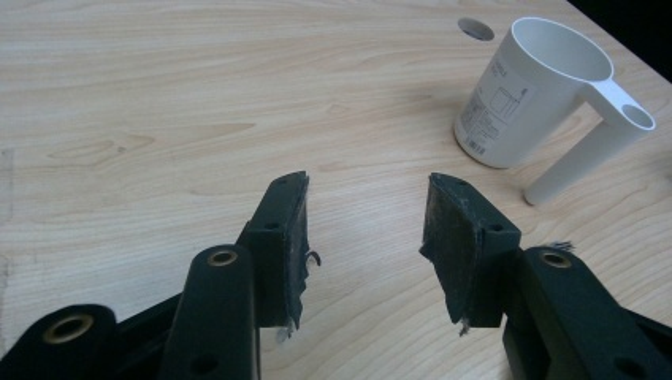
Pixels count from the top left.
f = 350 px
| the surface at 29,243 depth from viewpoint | 18.8 centimetres. |
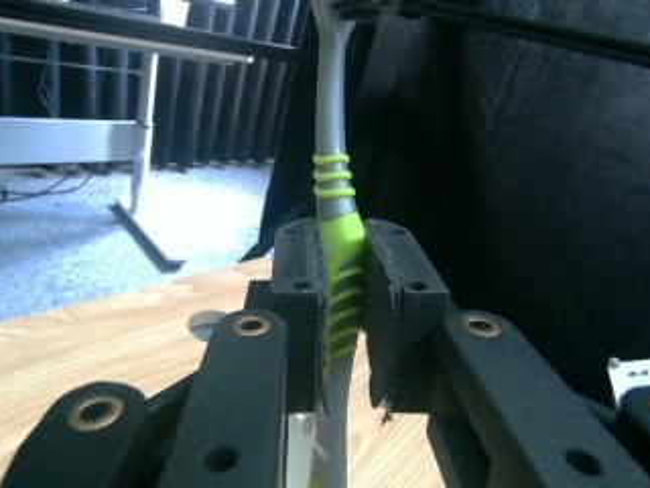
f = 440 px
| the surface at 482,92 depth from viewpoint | 118.3 centimetres. |
